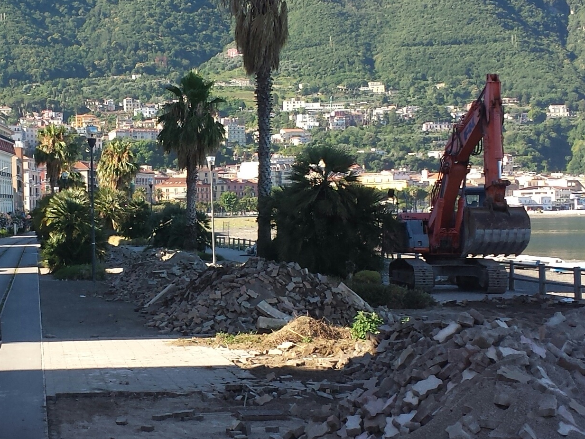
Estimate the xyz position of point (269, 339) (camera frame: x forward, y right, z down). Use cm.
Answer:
(1578, -41, 217)

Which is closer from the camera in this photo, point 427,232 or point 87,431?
point 87,431

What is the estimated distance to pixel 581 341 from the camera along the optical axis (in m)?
8.51

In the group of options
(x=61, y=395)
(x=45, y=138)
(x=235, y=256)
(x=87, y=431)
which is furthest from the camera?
(x=45, y=138)

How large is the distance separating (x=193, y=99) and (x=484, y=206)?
19559mm

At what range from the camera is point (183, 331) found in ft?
58.6

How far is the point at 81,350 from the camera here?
15771 mm

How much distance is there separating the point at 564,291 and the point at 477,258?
280 centimetres

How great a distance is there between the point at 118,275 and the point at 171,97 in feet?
44.9

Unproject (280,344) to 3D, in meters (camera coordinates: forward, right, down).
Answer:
(15.26, -0.21, 2.20)

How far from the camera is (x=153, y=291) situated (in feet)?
79.9

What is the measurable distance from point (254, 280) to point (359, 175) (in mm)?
7351

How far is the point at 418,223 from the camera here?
2793 centimetres

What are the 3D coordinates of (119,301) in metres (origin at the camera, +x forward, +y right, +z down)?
(25.26, -5.06, 2.39)

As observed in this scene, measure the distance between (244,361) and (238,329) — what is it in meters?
3.10

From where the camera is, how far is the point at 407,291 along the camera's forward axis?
73.6ft

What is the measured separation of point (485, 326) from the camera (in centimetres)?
853

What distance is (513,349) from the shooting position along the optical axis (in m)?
7.53

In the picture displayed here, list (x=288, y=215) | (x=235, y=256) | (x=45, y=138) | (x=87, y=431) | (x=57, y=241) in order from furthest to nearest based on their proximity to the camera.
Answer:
(x=45, y=138) > (x=235, y=256) > (x=57, y=241) > (x=288, y=215) > (x=87, y=431)

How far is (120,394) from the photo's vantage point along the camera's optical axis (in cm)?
1145

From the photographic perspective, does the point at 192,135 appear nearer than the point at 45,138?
Yes

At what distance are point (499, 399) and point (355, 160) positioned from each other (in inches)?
723

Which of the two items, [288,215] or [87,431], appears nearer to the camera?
[87,431]
